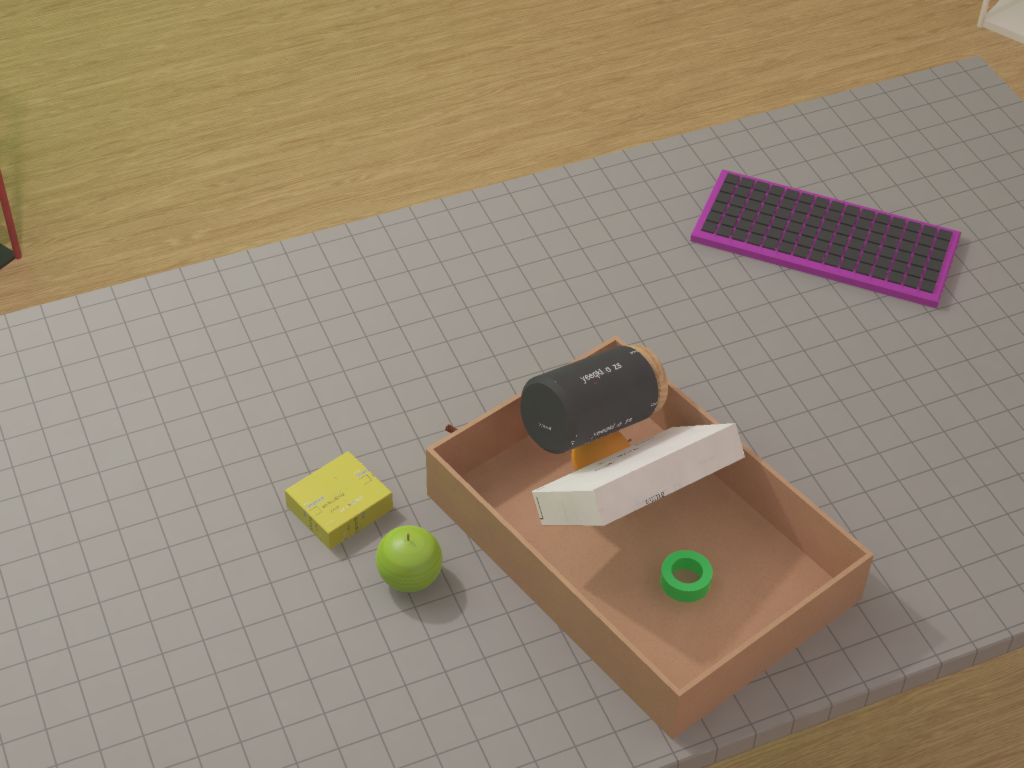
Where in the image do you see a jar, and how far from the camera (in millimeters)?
[593, 397], 1798 millimeters

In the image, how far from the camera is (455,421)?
6.461 feet

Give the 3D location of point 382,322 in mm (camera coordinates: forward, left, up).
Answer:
(2069, 149, 71)

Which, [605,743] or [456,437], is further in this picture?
[456,437]

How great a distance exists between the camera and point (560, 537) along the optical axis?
6.104 ft

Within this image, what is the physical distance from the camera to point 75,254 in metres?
3.093

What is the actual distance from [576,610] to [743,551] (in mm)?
215

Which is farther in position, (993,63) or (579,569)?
(993,63)

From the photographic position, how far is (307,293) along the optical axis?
209.9 cm

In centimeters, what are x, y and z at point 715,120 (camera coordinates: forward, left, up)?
(337.1, -38.0, 49.2)

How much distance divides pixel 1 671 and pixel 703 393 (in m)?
0.799

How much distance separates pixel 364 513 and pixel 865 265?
686 mm

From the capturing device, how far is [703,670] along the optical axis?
1.754 metres

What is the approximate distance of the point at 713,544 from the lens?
185.8 centimetres

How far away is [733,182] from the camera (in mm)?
2220

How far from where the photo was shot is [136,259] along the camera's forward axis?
308.8 centimetres

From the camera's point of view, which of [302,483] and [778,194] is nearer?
[302,483]

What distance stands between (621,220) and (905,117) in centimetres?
42.9
